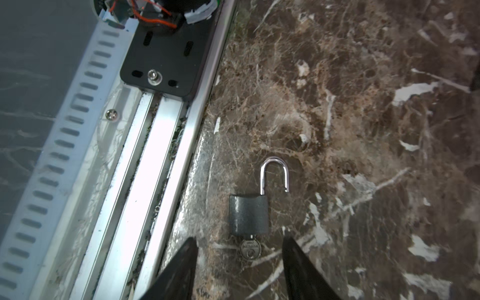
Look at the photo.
Operator: Compute the up-down displacement of the key from the gripper's pointing axis in the gripper's frame. Give it in meters. Round it.
Robot: down by 0.04
Operator: Does the direction the gripper faces take it within 0.03 metres of the grey padlock? Write 1 for yes and 0 for no.
Robot: 1
Operator: The metal rail: left or right of the hand?
Robot: left
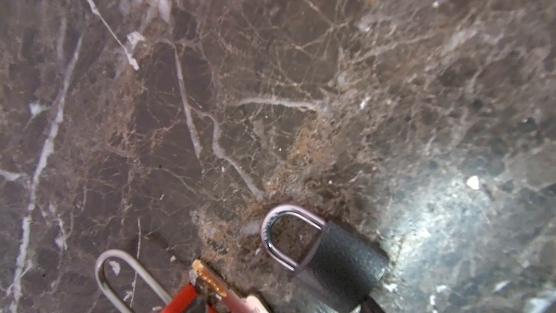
Operator: Compute the up-down displacement of the black padlock near <343, 268> from the gripper's pointing axis in the gripper's frame. Give it in meters. Round it.
Robot: up by 0.02
Operator: The black padlock near <343, 268>: left or right of the hand?
Robot: right
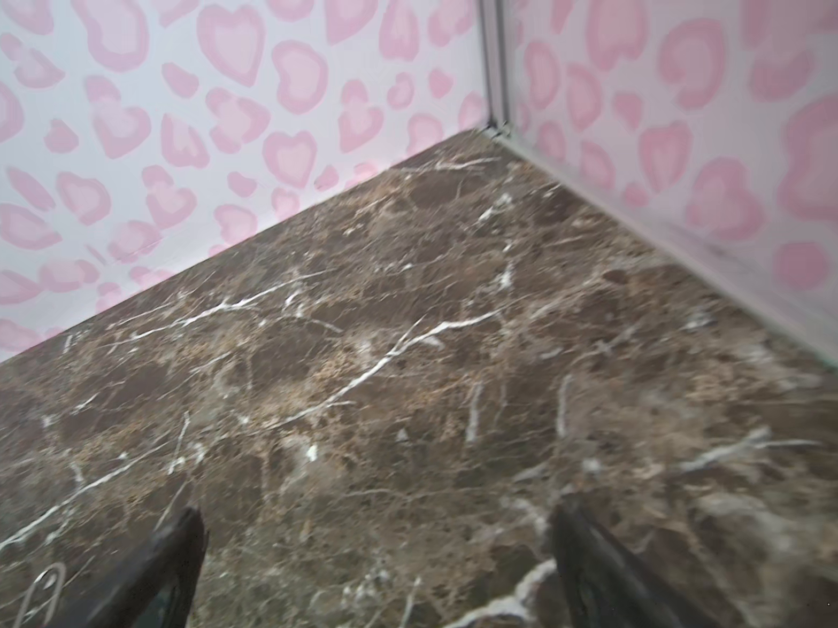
Operator: Compute the up-down displacement of the padlock shackle near <45, 588> from the gripper's pointing axis in the gripper's frame. Give it in meters. Round it.
Robot: down by 0.20
Operator: The padlock shackle near <45, 588>: left or right of the hand?
Robot: left
